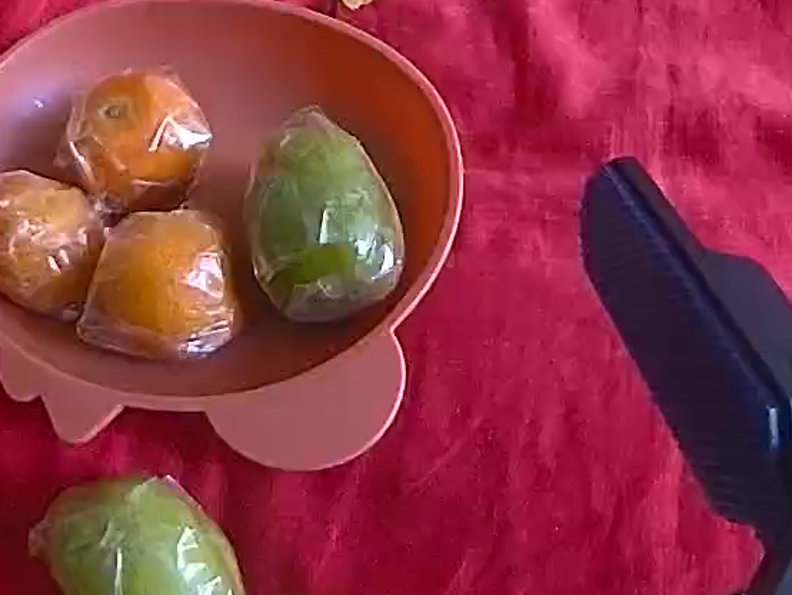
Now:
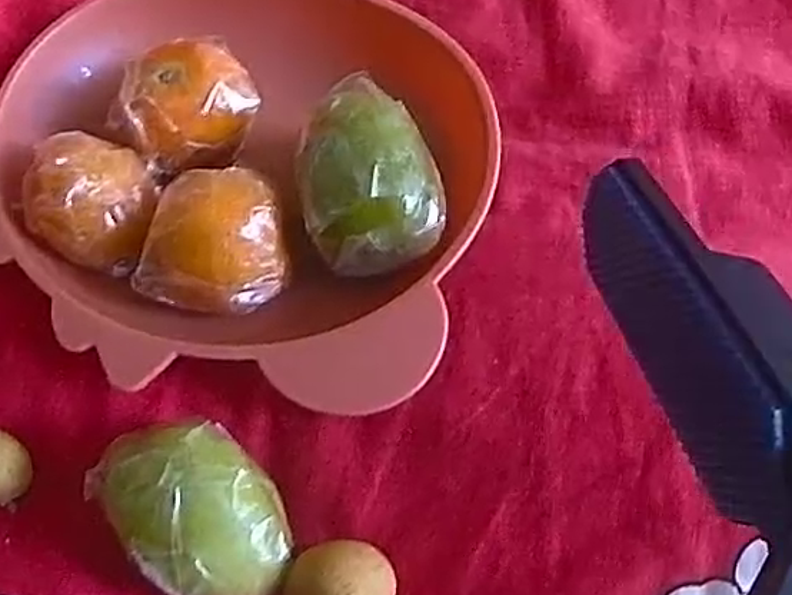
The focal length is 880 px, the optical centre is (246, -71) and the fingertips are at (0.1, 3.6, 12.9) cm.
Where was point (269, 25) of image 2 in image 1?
[224, 52]
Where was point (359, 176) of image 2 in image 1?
[308, 221]
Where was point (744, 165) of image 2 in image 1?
[726, 190]
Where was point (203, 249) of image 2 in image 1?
[148, 297]
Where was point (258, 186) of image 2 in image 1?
[205, 230]
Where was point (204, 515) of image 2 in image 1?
[149, 576]
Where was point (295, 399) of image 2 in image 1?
[245, 454]
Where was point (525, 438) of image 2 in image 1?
[487, 493]
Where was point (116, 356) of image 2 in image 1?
[62, 407]
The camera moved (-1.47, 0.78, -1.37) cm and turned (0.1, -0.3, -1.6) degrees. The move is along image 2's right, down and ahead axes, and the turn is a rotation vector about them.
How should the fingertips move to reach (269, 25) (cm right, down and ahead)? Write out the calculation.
In image 1: (224, 52)
Lens distortion: small
With the camera's turn undone = (224, 52) rotated by (-0.1, 0.3, 1.6) degrees = (225, 53)
Shift in x = 225 - 269 = -44 px
Pixels from centre = 225 - 246 = -21 px
Depth = (focal length * move right - pixels from centre * move ahead) / shift = (880 * (-1.47) - (-21) * (-1.37)) / (-44) = (-1293.6 - 28.77) / (-44) = -1322.37 / (-44) = 30.1 cm
Right of the camera = (x - centre x) * depth / focal length = (269 - 246) * 30.1 / 880 = 0.8 cm
Down from the camera = (y - centre y) * depth / focal length = (25 - (-71)) * 30.1 / 880 = 3.3 cm
Offset = (right, down, depth) - fingertips = (0.8, 3.3, 30.1) - (0.1, 3.6, 12.9) = (0.7, -0.3, 17.2) cm
If I closed now, would that point be between the fingertips? no
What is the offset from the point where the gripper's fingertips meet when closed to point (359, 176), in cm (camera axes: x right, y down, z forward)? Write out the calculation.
In image 1: (308, 221)
Lens distortion: small
With the camera's turn undone = (308, 221) rotated by (-0.1, 0.3, 1.6) degrees = (304, 224)
Shift in x = 304 - 359 = -55 px
Pixels from centre = 304 - 246 = 58 px
Depth = (focal length * move right - pixels from centre * move ahead) / shift = (880 * (-1.47) - 58 * (-1.37)) / (-55) = (-1293.6 - (-79.46)) / (-55) = -1214.14 / (-55) = 22.1 cm
Right of the camera ~ 2.9 cm
Down from the camera ~ 6.4 cm
Offset = (right, down, depth) - fingertips = (2.9, 6.4, 22.1) - (0.1, 3.6, 12.9) = (2.8, 2.8, 9.2) cm
If I closed now, would that point be between the fingertips? no
